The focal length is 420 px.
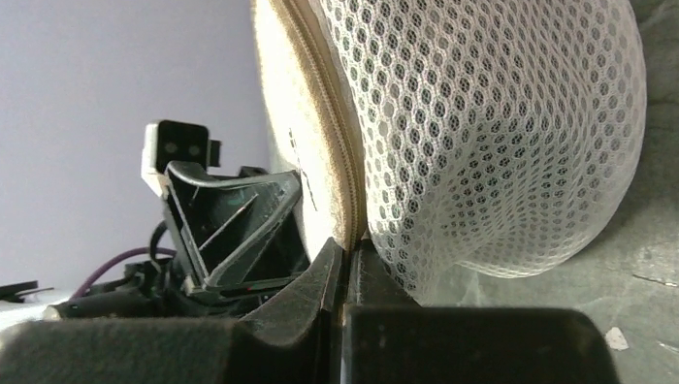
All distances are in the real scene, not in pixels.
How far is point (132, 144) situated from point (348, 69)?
27.77 inches

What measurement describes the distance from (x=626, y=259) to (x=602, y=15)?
8.9cm

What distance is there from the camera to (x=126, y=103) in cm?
70.9

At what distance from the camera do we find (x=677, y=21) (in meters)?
0.122

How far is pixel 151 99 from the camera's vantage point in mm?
720

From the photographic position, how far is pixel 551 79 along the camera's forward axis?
0.353 feet

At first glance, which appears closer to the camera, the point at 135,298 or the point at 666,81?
the point at 666,81

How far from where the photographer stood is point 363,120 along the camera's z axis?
11.1cm

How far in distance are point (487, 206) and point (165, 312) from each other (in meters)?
0.256

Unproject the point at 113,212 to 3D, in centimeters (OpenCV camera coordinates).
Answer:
(-37.9, 3.5, 73.2)

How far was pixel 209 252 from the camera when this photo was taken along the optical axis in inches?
10.01

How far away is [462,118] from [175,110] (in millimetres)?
714

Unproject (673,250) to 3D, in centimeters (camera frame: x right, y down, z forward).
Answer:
(11.1, 2.0, 13.1)

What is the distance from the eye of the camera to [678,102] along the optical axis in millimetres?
125

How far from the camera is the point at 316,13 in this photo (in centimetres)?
11.5

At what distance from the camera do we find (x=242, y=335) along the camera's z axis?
0.036 metres

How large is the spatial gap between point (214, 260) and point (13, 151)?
0.606m

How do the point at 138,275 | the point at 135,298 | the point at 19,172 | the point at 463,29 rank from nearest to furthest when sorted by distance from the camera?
the point at 463,29
the point at 135,298
the point at 138,275
the point at 19,172

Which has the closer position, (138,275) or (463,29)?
(463,29)

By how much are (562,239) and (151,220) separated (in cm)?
73.5

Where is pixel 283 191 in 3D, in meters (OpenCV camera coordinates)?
(-0.030, 0.000, 0.231)

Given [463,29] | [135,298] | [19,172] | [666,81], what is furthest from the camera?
[19,172]

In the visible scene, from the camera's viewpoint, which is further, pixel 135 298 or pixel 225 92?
pixel 225 92
